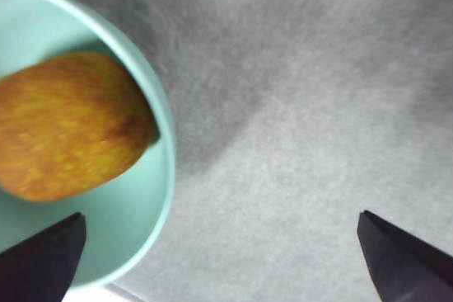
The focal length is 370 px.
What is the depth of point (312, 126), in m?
0.171
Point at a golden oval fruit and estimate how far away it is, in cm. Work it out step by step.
Location: (63, 128)
Edge pixels: (34, 64), (88, 190)
Span in the image = √((88 - 34)² + (190 - 64)²) = 137 px
Real span ≈ 5.3 cm
Distance = focal length × real span / span in the image = 370 × 5.3 / 137 = 14.3 cm
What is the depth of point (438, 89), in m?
0.159
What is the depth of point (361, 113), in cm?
16.7
